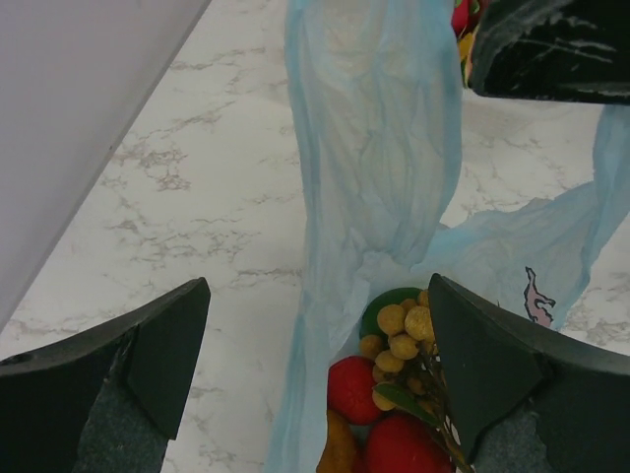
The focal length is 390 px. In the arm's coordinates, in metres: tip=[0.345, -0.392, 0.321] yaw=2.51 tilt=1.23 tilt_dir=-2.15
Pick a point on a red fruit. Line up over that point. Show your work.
Red fruit: pixel (350, 381)
Spot straight below the gripper: (358, 342)
Gap right in the picture ≈ -0.007 m
Gap up in the picture ≈ -0.038 m
Picture right, in the arm's axes = (cos(yaw), sin(yaw)) = (cos(2.51), sin(2.51)) = (-0.807, 0.590)
Picture up, in the arm's axes = (-sin(yaw), cos(yaw)) = (-0.590, -0.807)
Move = gap right * picture right + gap up * picture up = -0.007 * (-0.807, 0.590) + (-0.038) * (-0.590, -0.807) = (0.028, 0.027) m
New position = tip + move = (0.345, -0.392) + (0.028, 0.027) = (0.373, -0.365) m
Length of the move = sqrt(0.028^2 + 0.027^2) = 0.039 m
Lined up to begin with (within 0.02 m)? 0.039 >= 0.02, so no
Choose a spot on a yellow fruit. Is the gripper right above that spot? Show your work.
Yellow fruit: pixel (390, 319)
Spot straight below the gripper: (358, 342)
Gap right in the picture ≈ 0.032 m
Gap up in the picture ≈ 0.014 m
Picture right, in the arm's axes = (cos(yaw), sin(yaw)) = (cos(2.51), sin(2.51)) = (-0.807, 0.590)
Picture up, in the arm's axes = (-sin(yaw), cos(yaw)) = (-0.590, -0.807)
Move = gap right * picture right + gap up * picture up = 0.032 * (-0.807, 0.590) + 0.014 * (-0.590, -0.807) = (-0.034, 0.008) m
New position = tip + move = (0.345, -0.392) + (-0.034, 0.008) = (0.311, -0.384) m
Length of the move = sqrt((-0.034)^2 + 0.008^2) = 0.035 m
Lined up (within 0.02 m)? 0.035 >= 0.02, so no
